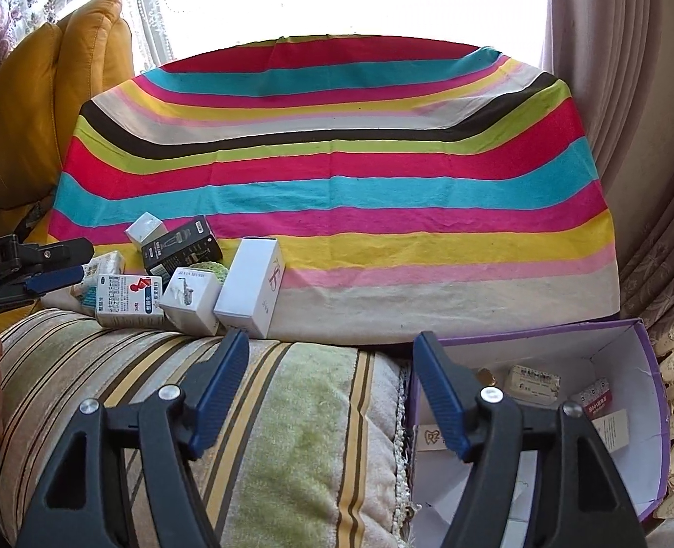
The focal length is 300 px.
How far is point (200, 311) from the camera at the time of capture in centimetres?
21.7

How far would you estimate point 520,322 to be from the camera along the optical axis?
0.248m

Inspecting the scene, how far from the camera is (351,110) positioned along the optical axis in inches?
20.96

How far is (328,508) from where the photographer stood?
11.4 centimetres

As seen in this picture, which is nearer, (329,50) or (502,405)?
(502,405)

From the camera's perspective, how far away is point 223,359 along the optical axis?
0.094m

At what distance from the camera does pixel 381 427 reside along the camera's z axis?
18.6 cm

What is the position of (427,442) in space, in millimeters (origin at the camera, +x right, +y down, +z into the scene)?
(96, 179, 272)

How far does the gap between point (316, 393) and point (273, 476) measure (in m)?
0.066

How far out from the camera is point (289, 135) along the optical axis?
0.480 meters

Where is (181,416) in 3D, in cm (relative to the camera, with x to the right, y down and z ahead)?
(-4.3, 4.0, 6.9)

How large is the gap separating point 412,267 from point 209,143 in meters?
0.441

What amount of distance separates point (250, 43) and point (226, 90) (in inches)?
5.11

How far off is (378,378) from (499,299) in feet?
0.479

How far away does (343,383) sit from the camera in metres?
0.197

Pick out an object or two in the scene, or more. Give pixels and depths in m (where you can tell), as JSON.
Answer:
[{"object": "medicine box", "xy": [130, 301], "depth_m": 0.226}, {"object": "striped cushion", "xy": [277, 438], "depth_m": 0.143}, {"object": "purple box", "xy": [643, 341]}, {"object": "tall white box", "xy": [251, 287], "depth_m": 0.240}, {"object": "saxophone box", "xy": [194, 299], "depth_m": 0.217}, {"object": "pale pack", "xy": [536, 383], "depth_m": 0.283}]

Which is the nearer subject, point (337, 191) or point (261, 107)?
point (337, 191)

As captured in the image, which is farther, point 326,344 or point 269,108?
point 269,108
